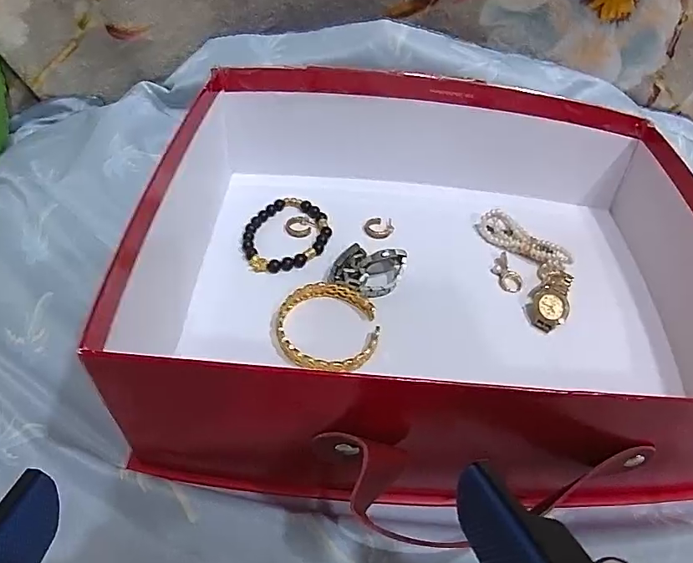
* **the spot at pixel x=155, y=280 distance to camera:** 23.0cm
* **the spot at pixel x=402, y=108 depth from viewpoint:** 34.3cm
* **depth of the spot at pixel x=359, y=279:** 29.9cm
